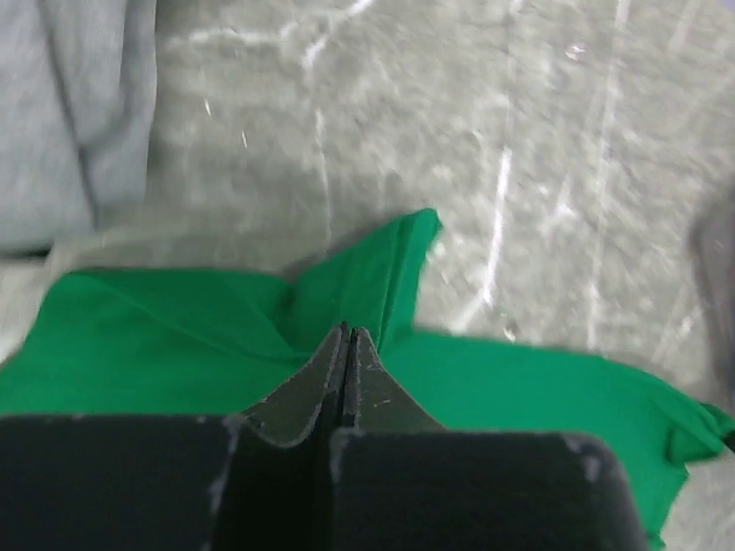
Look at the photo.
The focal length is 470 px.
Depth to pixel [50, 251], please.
19.9cm
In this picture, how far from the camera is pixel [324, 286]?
25.1cm
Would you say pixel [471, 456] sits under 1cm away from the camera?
no
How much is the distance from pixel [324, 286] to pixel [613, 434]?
32.7cm
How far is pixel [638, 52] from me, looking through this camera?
34.8cm
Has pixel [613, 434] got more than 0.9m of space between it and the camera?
no
